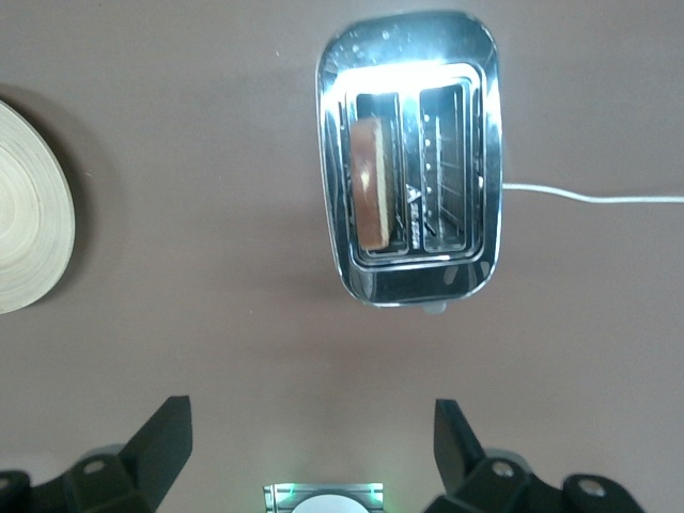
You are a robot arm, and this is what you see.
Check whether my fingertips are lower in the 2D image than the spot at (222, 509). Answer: No
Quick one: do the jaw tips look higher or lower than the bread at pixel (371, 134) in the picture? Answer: Lower
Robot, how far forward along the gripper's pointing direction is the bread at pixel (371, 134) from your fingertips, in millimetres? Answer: 162 mm
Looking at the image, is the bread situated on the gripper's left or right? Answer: Right
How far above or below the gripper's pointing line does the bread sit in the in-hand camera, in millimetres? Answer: Up 135 mm
